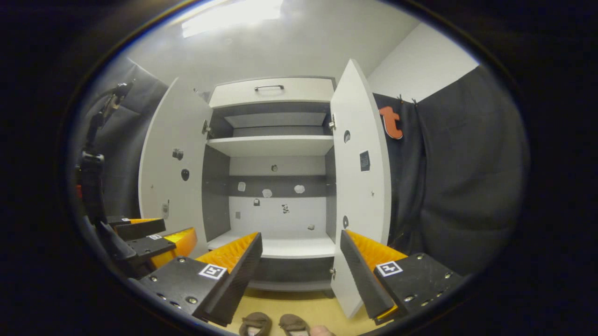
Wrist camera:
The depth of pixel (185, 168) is 35.6 cm.
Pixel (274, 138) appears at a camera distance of 49.0 cm.
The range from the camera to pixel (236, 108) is 50.7 cm.
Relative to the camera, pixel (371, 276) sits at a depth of 6.3 cm.
